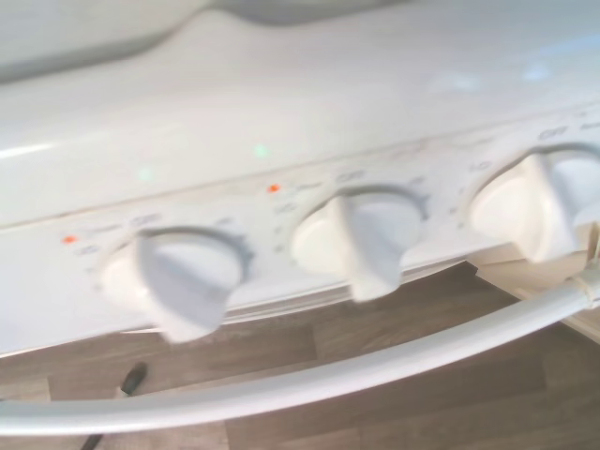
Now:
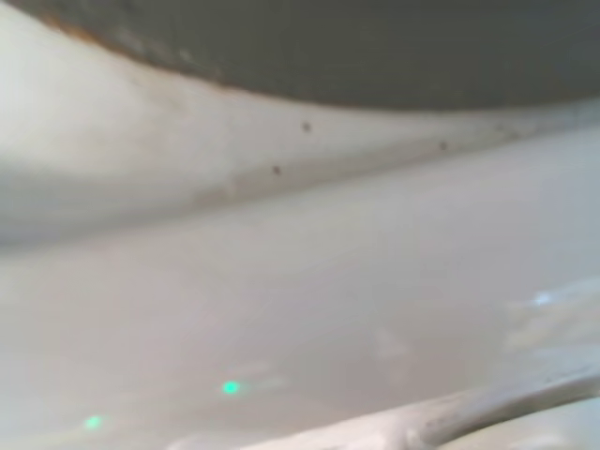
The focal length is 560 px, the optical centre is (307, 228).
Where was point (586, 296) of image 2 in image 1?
[551, 53]
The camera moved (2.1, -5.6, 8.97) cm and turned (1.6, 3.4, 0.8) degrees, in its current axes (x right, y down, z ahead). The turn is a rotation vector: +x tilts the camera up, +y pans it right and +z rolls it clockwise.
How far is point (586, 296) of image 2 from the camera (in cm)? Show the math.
Same point in image 1: (551, 53)
Lens distortion: small
With the camera's turn undone = (551, 53) rotated by (-1.6, -3.4, -0.8) degrees = (508, 71)
Shift in y = 71 - 296 = -225 px
Pixels from centre = 71 - 228 = -157 px
Depth = (focal length · move down - pixels from centre · move ahead) / shift = (560 · (-5.6) - (-157) · 8.97) / (-225) = (-3136 - (-1408.29)) / (-225) = -1727.71 / (-225) = 7.7 cm
